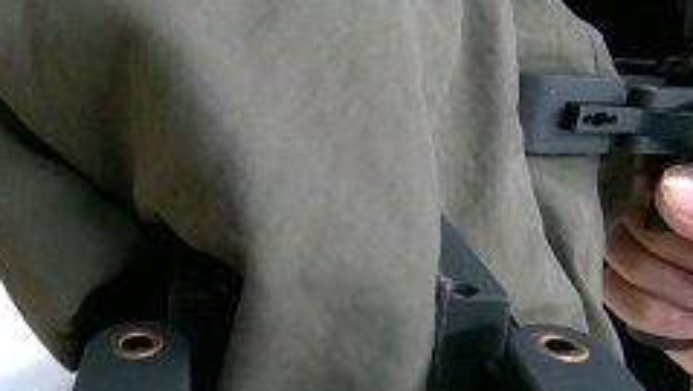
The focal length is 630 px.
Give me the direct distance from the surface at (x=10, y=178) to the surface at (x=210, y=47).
0.03m
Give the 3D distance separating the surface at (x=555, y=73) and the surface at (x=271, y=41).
0.14m
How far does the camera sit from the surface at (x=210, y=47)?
0.07m
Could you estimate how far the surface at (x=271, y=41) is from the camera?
0.08m
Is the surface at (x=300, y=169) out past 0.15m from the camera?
No
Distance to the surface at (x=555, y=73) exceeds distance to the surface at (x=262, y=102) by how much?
0.13m
